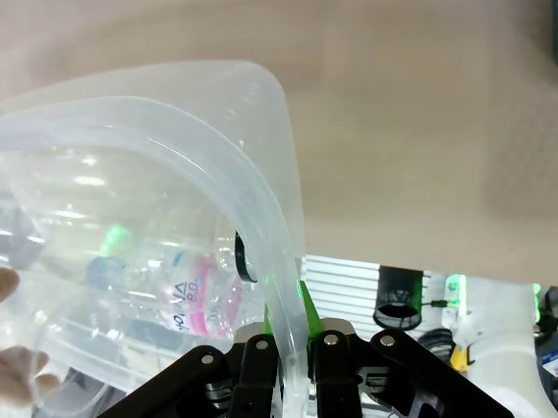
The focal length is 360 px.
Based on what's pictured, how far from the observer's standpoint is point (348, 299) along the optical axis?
26.88 inches

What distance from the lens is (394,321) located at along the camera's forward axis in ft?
1.78

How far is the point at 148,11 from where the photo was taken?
27.0 centimetres

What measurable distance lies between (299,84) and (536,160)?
0.22 metres

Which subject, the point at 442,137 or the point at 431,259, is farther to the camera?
the point at 431,259

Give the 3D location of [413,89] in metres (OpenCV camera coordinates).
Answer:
(0.106, -0.096, 0.261)

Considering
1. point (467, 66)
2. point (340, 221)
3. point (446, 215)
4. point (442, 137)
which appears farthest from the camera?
point (340, 221)

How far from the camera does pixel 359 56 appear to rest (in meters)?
0.26

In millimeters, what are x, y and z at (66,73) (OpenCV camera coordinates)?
(-240, -156, 334)

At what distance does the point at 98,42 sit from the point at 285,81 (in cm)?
19.7

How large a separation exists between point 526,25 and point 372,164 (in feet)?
0.60

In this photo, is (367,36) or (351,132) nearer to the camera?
(367,36)

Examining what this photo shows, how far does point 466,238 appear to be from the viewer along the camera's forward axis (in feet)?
1.11

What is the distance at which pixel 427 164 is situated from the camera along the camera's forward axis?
0.30 meters

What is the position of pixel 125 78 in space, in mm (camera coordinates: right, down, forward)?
(-153, -132, 319)

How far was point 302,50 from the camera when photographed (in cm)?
26.5

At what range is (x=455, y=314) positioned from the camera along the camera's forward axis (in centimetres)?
51.9

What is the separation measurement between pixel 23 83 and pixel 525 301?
2.565 ft

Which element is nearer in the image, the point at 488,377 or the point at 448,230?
the point at 448,230

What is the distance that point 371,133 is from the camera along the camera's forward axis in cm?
29.7

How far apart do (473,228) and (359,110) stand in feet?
0.56

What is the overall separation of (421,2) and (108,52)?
0.29 metres

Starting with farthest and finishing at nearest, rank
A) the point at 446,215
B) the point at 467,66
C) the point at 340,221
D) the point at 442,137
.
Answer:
the point at 340,221
the point at 446,215
the point at 442,137
the point at 467,66
